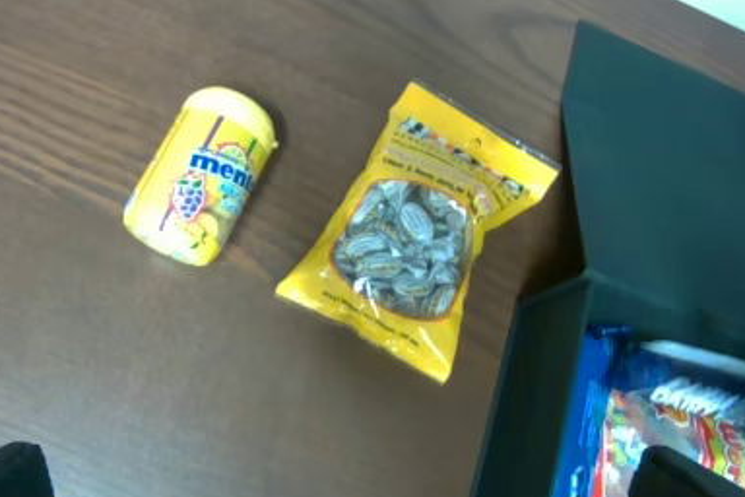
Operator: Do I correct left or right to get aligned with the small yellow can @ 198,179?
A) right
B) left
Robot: B) left
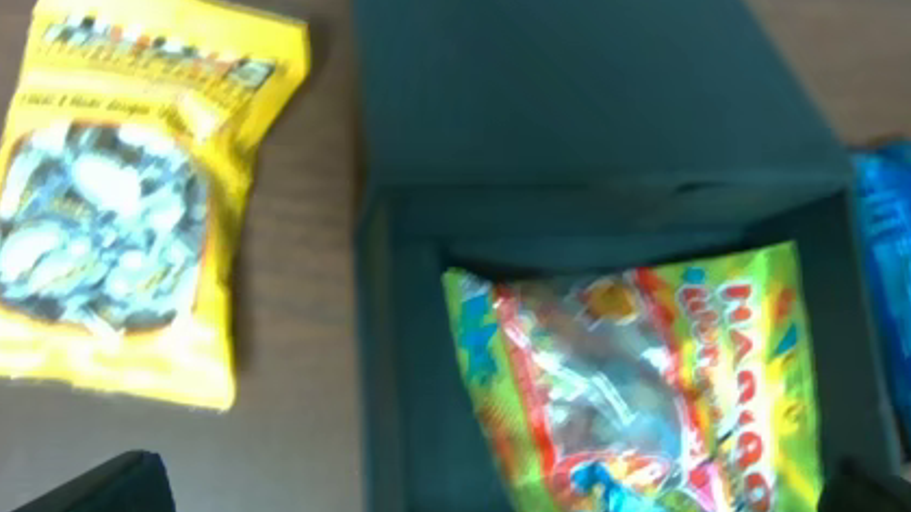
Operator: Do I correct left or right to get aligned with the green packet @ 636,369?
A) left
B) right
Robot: B) right
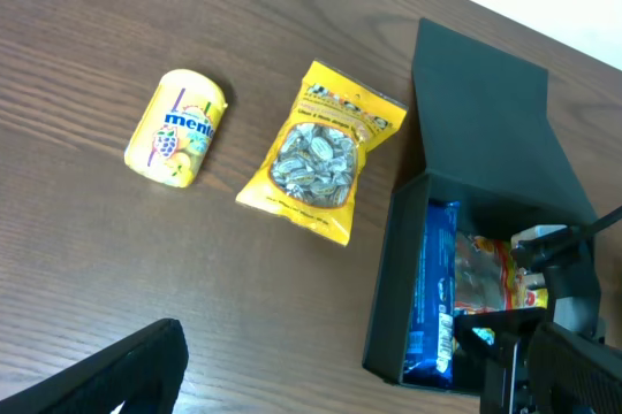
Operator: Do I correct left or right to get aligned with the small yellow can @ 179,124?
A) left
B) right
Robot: A) left
